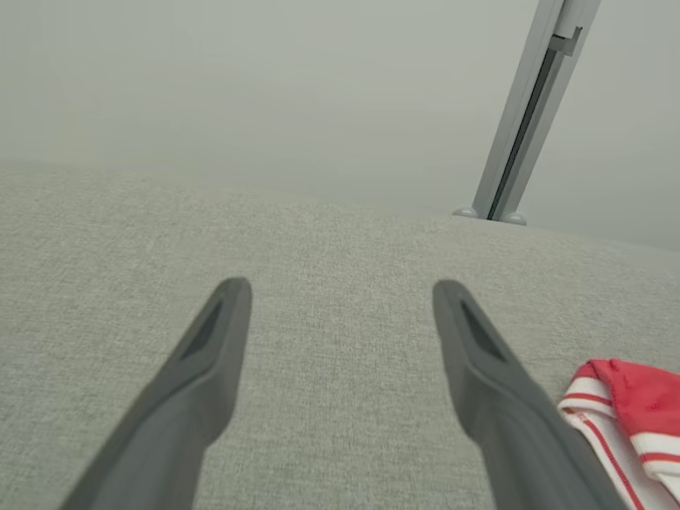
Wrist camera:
depth from camera for the point at (522, 31)
=> 0.59 metres.
Using depth, how far is the point at (128, 238) from the point at (542, 350)?
=> 0.26 metres.
Depth check: is the point at (542, 350) in front of the point at (16, 123) from the camera's point of view? Answer yes or no.
=> Yes.
How far is the point at (596, 197) from me, looking through this camera?
=> 0.71 metres.
